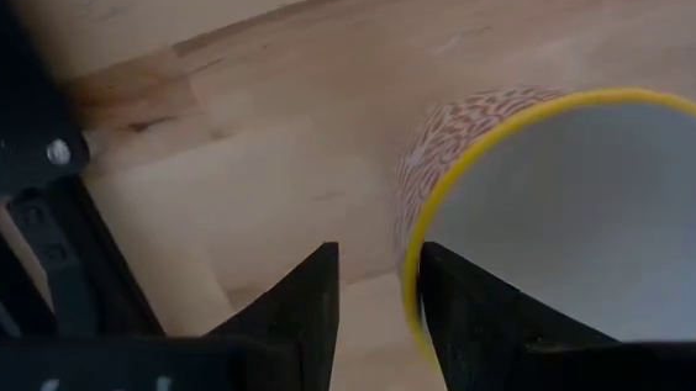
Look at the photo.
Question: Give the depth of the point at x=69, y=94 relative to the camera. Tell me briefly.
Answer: Its depth is about 18.6 cm.

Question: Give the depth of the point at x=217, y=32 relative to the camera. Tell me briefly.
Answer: Its depth is about 17.6 cm.

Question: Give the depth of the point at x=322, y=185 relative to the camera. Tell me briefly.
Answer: Its depth is about 20.3 cm.

